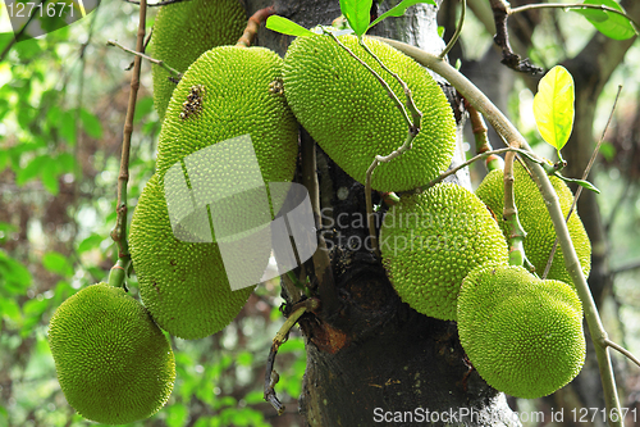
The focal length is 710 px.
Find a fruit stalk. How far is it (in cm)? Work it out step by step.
Location: (512, 214)
Opposite edges: (507, 151), (517, 264)
Apparent span = √((517 − 507)² + (264 − 151)²) = 113 px
Actual span ≈ 17.1 cm
Depth = focal length × actual span ÷ apparent span = 710 × 17.1 ÷ 113 = 107.4 cm
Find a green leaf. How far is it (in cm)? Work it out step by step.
Location: (554, 107)
Opposite edges: (554, 146), (556, 66)
Apparent span = √((556 − 554)² + (146 − 66)²) = 80 px
Actual span ≈ 11.5 cm
Depth = focal length × actual span ÷ apparent span = 710 × 11.5 ÷ 80 = 102.1 cm
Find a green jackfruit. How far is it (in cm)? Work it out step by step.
Location: (368, 110)
Opposite edges: (287, 50), (446, 168)
Apparent span = √((446 − 287)² + (168 − 50)²) = 198 px
Actual span ≈ 28.7 cm
Depth = focal length × actual span ÷ apparent span = 710 × 28.7 ÷ 198 = 102.9 cm
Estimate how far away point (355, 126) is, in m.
1.027
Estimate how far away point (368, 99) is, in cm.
102.3
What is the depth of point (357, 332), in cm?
110.1
